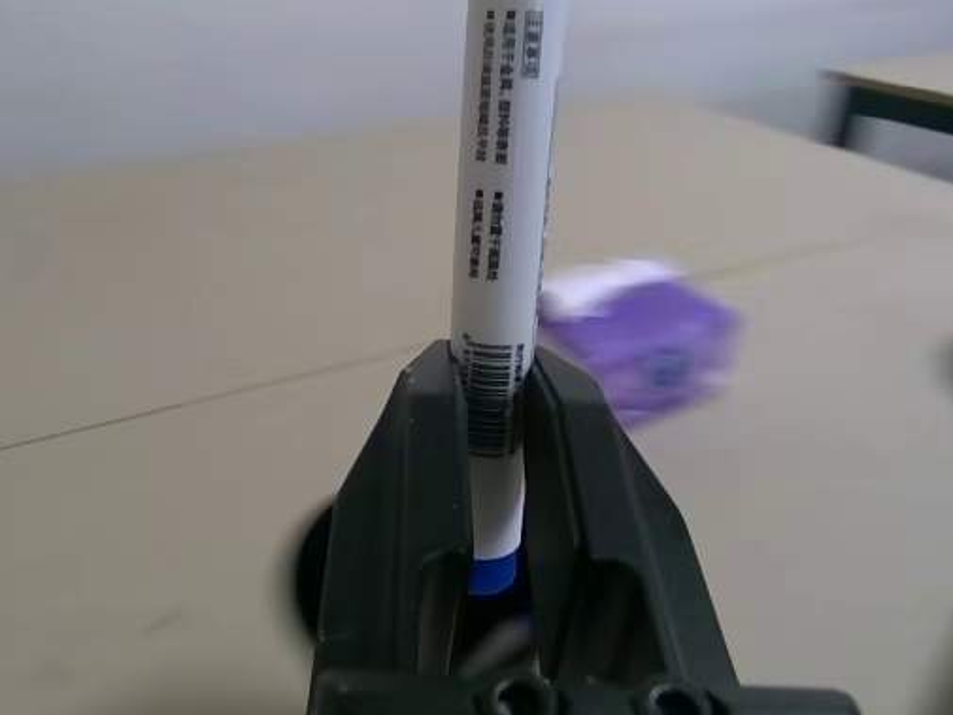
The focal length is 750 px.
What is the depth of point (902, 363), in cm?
51.6
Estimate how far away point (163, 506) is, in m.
0.403
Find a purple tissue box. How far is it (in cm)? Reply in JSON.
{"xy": [655, 342], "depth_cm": 42.8}
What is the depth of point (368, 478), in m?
0.094
